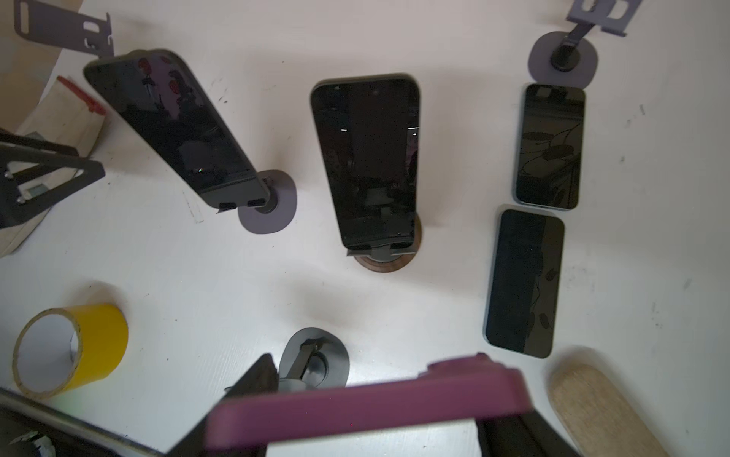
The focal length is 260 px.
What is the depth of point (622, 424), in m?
0.231
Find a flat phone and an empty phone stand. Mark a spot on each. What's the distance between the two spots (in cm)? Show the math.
Flat phone: at (549, 146), depth ≈ 31.3 cm
Empty phone stand: at (313, 360), depth ≈ 29.5 cm
Gap across the image ≈ 37.0 cm
Depth gap = 31.3 − 29.5 = 1.8 cm
Total distance = √(gap across the image² + depth gap²) = √(37.0² + 1.8²) = 37.0 cm
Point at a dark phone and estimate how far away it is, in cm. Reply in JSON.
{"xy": [368, 158], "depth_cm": 19.1}
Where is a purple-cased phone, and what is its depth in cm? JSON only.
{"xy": [368, 399], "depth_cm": 5.2}
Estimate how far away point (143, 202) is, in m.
0.365
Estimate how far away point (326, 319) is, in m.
0.311
